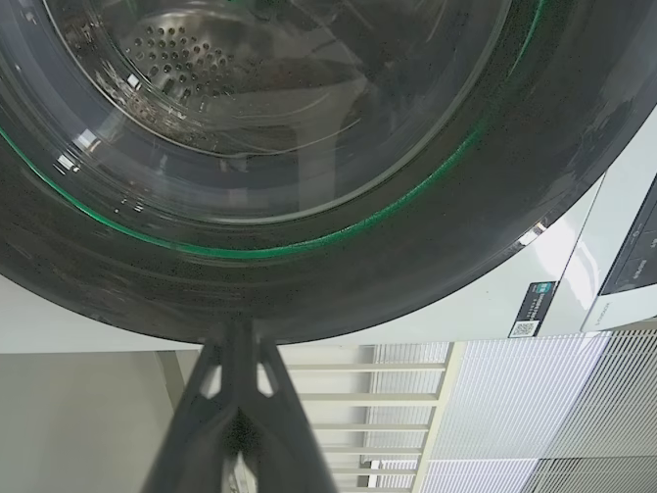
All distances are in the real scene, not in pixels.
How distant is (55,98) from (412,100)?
231 millimetres

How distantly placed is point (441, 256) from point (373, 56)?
13.4cm

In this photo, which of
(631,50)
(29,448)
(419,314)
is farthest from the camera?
(29,448)

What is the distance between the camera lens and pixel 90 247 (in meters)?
0.31

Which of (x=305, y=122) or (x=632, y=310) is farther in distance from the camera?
(x=632, y=310)

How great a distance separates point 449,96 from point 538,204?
0.08 m

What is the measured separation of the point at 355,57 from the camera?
1.006 feet

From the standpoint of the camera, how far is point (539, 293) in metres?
0.42

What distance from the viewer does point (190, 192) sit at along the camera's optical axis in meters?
0.33

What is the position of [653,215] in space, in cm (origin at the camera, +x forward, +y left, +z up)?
(38.5, -22.8, 2.2)

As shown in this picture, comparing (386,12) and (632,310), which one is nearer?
(386,12)

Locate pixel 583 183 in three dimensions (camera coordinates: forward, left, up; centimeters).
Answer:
(30.8, -14.4, 3.6)

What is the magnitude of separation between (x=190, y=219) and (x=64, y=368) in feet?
2.50

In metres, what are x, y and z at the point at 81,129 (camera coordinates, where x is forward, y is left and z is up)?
(0.304, 0.166, 0.080)

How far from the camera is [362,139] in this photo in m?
0.33

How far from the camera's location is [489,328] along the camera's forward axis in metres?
0.44

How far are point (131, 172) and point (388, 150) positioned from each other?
0.17 metres

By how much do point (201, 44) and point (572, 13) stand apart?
0.681 ft

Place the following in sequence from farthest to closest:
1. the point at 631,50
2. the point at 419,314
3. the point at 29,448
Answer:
the point at 29,448 > the point at 419,314 > the point at 631,50

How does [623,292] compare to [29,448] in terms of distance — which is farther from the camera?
[29,448]

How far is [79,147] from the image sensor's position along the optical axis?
0.30m

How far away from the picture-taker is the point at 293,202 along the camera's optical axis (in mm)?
336

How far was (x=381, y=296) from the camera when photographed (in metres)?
0.35
